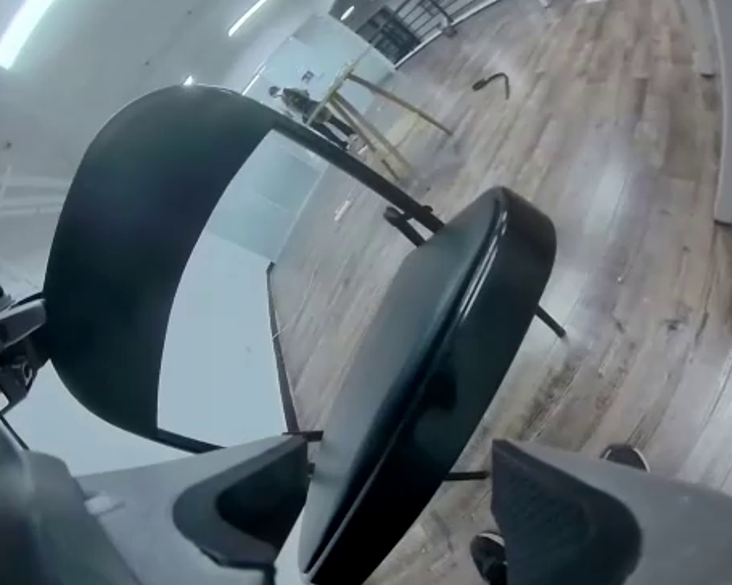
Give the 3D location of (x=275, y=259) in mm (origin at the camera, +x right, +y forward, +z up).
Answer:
(-1886, 5012, 704)

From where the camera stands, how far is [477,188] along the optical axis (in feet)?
3.161

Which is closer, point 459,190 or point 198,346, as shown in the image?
point 459,190

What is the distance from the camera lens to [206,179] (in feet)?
0.790

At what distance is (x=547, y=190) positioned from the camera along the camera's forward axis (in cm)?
67.0

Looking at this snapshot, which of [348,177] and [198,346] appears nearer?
[198,346]

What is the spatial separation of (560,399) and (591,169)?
2.382 ft

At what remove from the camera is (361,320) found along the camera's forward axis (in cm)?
128.0

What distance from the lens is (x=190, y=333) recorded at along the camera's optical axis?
1709mm

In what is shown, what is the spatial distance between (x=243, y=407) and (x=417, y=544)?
1.221 m

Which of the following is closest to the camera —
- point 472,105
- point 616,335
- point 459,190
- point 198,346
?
point 616,335

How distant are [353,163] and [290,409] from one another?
1.604 meters

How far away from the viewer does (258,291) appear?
346.4 cm

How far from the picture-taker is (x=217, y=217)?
431.3 cm

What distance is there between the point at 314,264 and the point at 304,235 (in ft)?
3.993

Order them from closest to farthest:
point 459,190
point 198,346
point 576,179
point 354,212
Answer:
point 576,179
point 459,190
point 198,346
point 354,212

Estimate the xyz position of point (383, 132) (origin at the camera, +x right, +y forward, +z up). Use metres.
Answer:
(0.166, 2.603, 1.878)

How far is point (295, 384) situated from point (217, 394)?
1.755ft

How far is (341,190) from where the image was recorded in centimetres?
288.6

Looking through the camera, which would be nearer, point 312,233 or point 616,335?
point 616,335

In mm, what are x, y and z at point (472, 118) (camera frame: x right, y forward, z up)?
(611, 1244, 1088)

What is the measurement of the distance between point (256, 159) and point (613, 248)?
17.255 feet

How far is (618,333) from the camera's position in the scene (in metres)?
0.374
